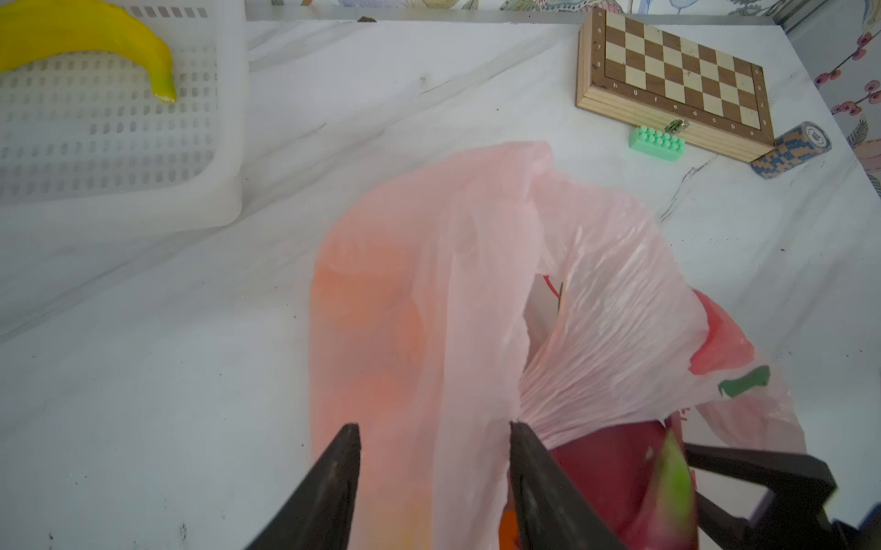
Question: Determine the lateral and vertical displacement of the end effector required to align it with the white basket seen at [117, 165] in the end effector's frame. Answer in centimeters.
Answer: Needs 26.0 centimetres to the left and 4.5 centimetres up to point at the white basket seen at [117, 165].

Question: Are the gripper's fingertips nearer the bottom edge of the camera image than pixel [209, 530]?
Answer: No.

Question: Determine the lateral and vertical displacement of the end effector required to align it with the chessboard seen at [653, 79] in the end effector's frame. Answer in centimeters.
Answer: Needs 25.1 centimetres to the right and 11.0 centimetres up to point at the chessboard seen at [653, 79].

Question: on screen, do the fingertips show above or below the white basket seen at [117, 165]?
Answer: The fingertips appear below the white basket seen at [117, 165] in the picture.

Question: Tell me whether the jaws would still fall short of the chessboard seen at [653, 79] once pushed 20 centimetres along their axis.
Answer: yes

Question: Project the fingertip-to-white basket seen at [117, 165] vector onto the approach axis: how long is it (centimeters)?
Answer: Close to 19.8 centimetres.

